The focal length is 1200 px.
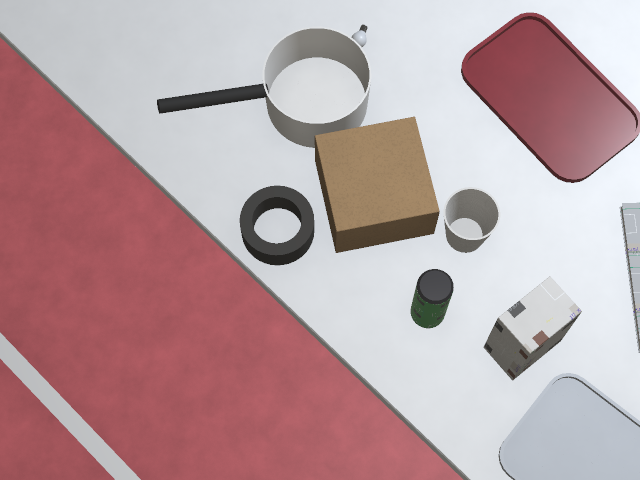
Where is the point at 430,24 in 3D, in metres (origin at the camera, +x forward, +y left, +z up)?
(2.012, -0.185, 0.361)

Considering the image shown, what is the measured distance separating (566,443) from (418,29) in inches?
28.41

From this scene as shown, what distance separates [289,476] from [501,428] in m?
0.714

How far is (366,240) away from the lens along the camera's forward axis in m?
1.846

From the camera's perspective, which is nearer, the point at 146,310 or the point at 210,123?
the point at 210,123

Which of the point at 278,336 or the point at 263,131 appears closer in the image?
the point at 263,131

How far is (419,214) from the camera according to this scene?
5.876 ft

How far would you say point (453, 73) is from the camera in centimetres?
198.0

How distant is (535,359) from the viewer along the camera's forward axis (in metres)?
1.778

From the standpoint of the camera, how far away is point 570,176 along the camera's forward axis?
1903mm

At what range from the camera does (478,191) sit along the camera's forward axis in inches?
71.37

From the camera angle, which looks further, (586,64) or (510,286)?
(586,64)

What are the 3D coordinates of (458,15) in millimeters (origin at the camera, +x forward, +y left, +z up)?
(2018, -232, 377)

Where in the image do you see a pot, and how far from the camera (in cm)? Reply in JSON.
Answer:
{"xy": [302, 86], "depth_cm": 196.8}

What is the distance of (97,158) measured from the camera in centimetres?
261.9

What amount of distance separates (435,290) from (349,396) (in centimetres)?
77.4

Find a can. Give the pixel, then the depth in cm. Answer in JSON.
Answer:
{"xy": [431, 298], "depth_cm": 170.8}

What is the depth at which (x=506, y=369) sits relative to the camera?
1.792m

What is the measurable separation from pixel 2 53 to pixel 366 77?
44.40 inches
